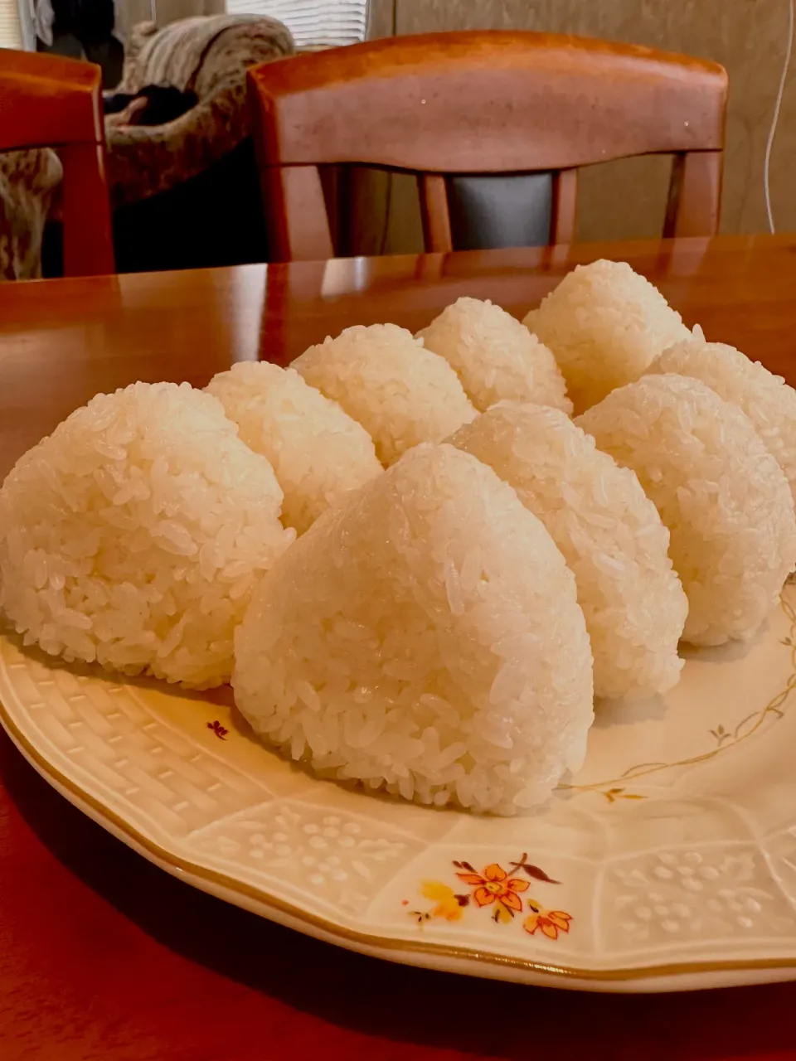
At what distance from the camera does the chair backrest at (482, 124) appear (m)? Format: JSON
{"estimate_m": 1.44}
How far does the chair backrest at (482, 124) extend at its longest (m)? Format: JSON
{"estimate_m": 0.45}
